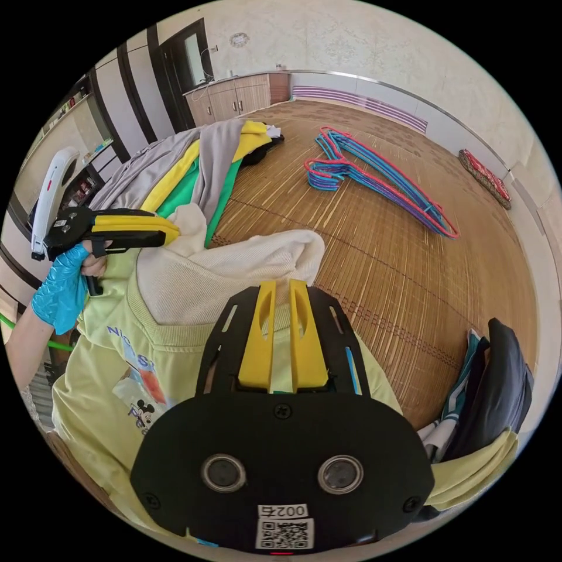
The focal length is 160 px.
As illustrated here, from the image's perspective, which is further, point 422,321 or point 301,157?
point 301,157

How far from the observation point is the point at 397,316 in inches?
8.28

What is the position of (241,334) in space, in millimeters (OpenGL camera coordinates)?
(-20, -25, -76)

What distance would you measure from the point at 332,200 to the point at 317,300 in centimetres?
29.0

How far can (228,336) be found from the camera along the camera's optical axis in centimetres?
7.5

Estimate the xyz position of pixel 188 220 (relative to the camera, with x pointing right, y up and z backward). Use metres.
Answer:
(-0.147, 0.098, -0.221)

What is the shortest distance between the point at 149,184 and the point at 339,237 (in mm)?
490

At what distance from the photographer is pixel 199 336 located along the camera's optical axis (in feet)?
0.581

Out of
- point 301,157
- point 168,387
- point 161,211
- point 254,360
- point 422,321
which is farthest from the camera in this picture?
point 301,157

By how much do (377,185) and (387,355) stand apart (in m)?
0.348

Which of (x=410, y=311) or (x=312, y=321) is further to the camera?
(x=410, y=311)

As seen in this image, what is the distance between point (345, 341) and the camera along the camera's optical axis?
0.241ft

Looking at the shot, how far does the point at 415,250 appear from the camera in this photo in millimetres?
260

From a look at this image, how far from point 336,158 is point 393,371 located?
0.487 meters

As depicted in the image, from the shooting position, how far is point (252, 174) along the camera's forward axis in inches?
14.01

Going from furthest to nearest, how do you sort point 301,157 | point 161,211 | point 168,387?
point 301,157 → point 161,211 → point 168,387

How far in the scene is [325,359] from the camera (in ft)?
0.218

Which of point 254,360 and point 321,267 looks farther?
point 321,267

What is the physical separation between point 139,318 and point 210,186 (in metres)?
0.276

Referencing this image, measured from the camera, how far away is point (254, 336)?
76 millimetres

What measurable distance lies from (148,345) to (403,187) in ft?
2.057

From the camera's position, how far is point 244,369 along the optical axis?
0.062 metres

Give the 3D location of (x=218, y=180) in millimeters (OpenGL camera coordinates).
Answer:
(-133, 212, -284)
